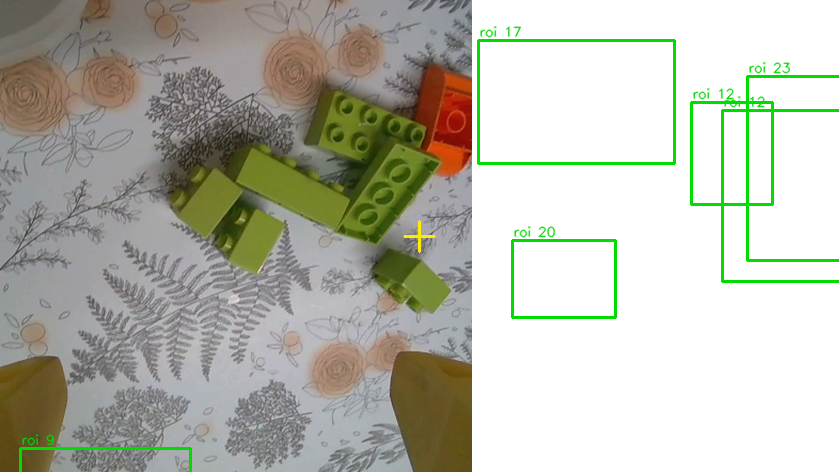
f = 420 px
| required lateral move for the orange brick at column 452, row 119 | right |
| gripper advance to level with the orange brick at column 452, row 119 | 18.1 cm |
